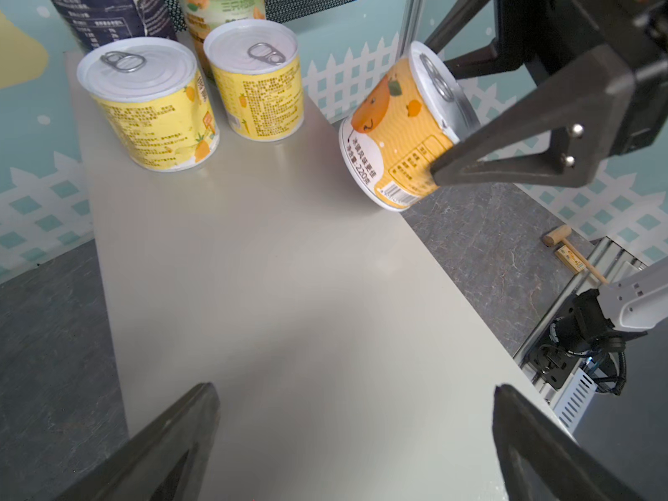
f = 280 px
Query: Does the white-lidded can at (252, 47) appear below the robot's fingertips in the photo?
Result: no
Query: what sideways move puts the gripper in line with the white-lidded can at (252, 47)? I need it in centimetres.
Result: left: 8.0 cm
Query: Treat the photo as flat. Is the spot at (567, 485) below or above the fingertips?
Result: below
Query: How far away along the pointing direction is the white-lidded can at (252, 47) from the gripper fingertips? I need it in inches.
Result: approximately 8.3 in
